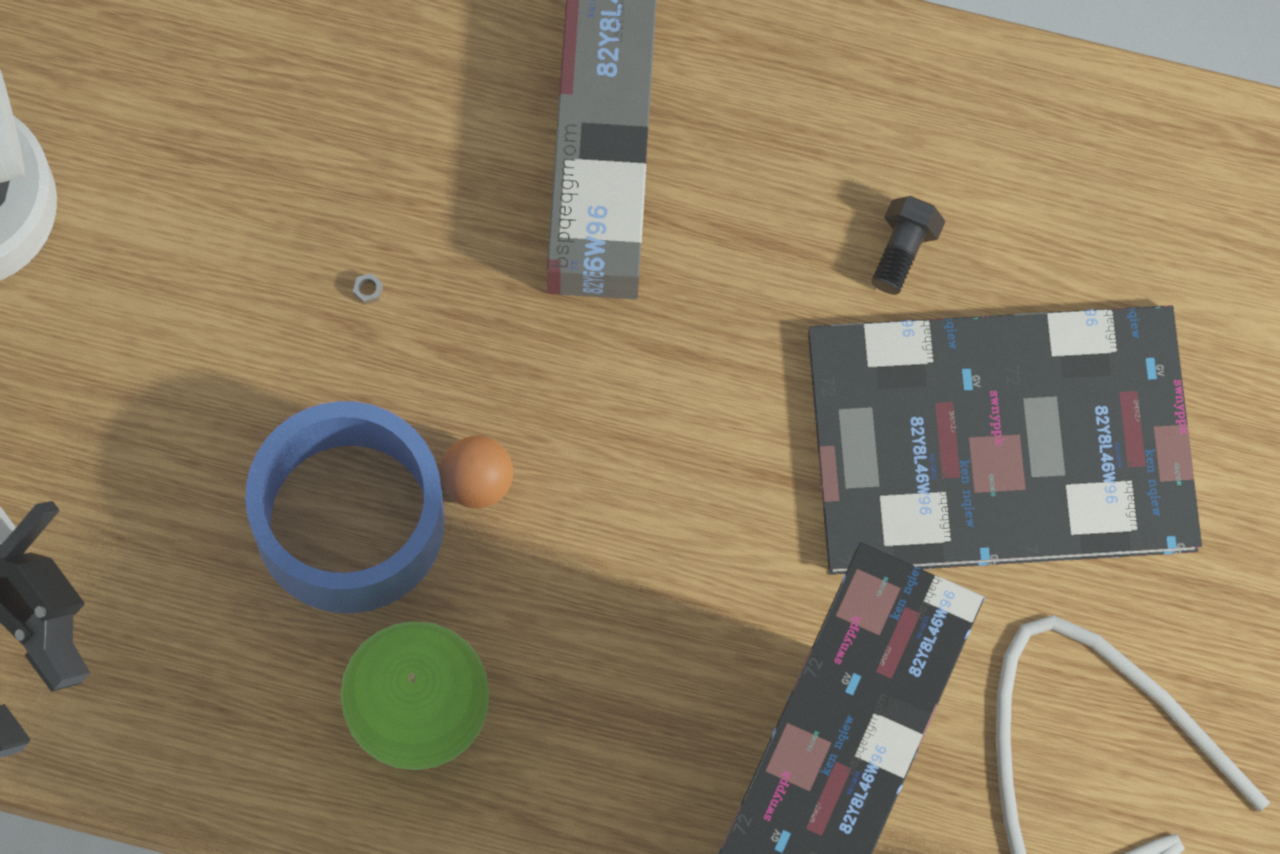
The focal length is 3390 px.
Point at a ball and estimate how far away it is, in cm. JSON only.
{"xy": [476, 472], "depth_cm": 160.7}
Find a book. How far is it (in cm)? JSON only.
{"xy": [1004, 438], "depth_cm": 164.2}
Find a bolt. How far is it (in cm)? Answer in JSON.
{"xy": [905, 240], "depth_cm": 166.1}
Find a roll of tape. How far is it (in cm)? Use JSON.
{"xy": [323, 436], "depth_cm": 162.3}
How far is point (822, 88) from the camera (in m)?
1.705
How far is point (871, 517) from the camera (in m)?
1.629
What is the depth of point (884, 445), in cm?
163.9
